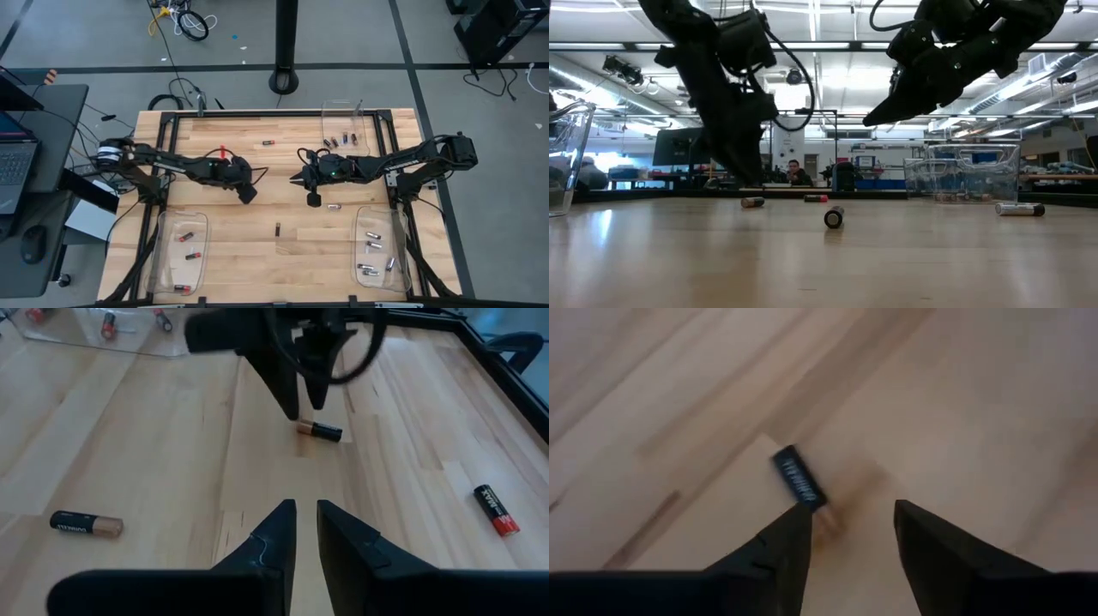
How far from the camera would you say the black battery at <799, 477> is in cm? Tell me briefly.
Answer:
Close to 12.7 centimeters.
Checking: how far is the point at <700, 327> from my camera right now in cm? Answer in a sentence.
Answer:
The depth is 14.4 centimeters.
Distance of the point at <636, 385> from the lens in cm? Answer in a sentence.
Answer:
The camera is 13.8 centimeters from the point at <636, 385>.
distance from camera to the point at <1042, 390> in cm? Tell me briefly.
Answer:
Close to 15.4 centimeters.
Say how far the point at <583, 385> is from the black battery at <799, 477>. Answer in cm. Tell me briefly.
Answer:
Approximately 11.8 centimeters.
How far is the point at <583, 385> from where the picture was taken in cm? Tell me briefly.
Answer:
Roughly 13.6 centimeters from the viewpoint.
